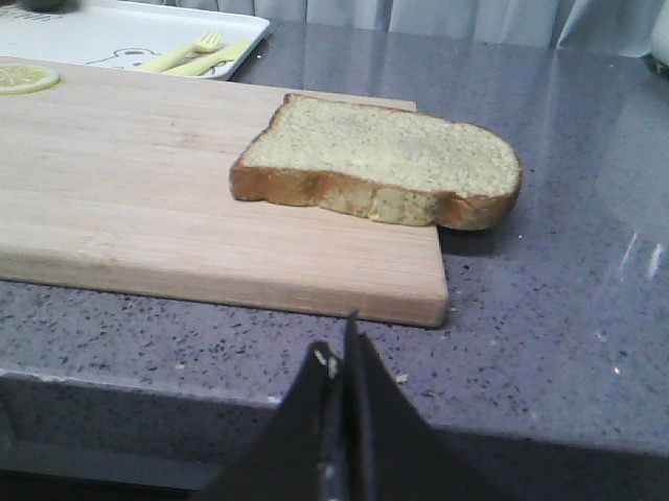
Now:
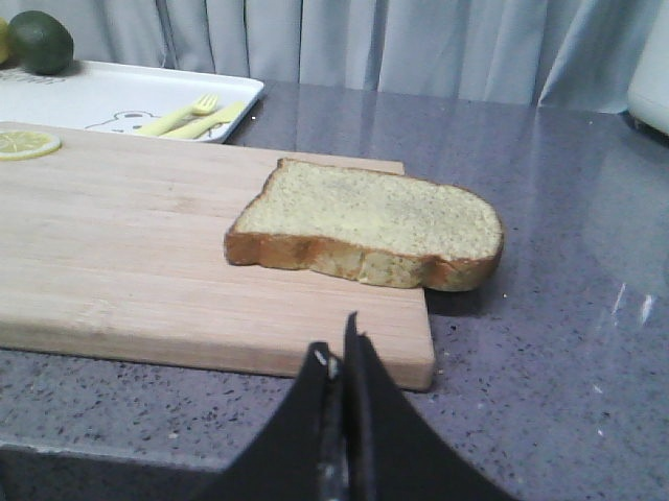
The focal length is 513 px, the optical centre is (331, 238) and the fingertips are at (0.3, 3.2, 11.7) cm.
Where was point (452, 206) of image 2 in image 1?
[468, 144]
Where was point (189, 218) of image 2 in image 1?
[193, 154]
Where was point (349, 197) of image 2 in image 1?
[360, 133]
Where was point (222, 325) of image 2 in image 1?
[229, 259]
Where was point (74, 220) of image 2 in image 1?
[74, 154]
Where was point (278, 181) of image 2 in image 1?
[285, 116]
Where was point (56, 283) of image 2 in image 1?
[57, 215]
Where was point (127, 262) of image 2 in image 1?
[129, 196]
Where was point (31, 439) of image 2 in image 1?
[35, 368]
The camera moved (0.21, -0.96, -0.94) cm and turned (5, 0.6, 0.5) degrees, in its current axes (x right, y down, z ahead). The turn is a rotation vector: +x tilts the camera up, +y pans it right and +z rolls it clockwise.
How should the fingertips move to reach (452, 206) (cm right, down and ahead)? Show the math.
Match in image 1: (468, 144)
Lens distortion: small
Corrected for the turn = (468, 144) rotated by (-5, -0.6, -0.5) degrees = (460, 189)
Disparity in y = 189 - 206 = -17 px
Pixels from centre = 189 - 238 = -49 px
Depth = (focal length * move down - pixels from centre * move ahead) / disparity = (513 * (-0.96) - (-49) * (-0.94)) / (-17) = (-492.48 - 46.06) / (-17) = -538.54 / (-17) = 31.7 cm
Right of the camera = (x - centre x) * depth / focal length = (452 - 331) * 31.7 / 513 = 7.5 cm
Down from the camera = (y - centre y) * depth / focal length = (206 - 238) * 31.7 / 513 = -2.0 cm
From the fingertips = (right, down, depth) - fingertips = (7.5, -2.0, 31.7) - (0.3, 3.2, 11.7) = (7.2, -5.2, 20.0) cm
Is that point where the fingertips would close? no
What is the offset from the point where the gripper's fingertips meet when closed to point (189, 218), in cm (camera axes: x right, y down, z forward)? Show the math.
Match in image 1: (193, 154)
Lens distortion: small
Corrected for the turn = (193, 154) rotated by (-5, -0.6, -0.5) degrees = (188, 200)
Disparity in y = 200 - 218 = -18 px
Pixels from centre = 200 - 238 = -38 px
Depth = (focal length * move down - pixels from centre * move ahead) / disparity = (513 * (-0.96) - (-38) * (-0.94)) / (-18) = (-492.48 - 35.72) / (-18) = -528.2 / (-18) = 29.3 cm
Right of the camera = (x - centre x) * depth / focal length = (189 - 331) * 29.3 / 513 = -8.1 cm
Down from the camera = (y - centre y) * depth / focal length = (218 - 238) * 29.3 / 513 = -1.1 cm
From the fingertips = (right, down, depth) - fingertips = (-8.1, -1.1, 29.3) - (0.3, 3.2, 11.7) = (-8.4, -4.3, 17.6) cm
Is that point where the fingertips would close? no
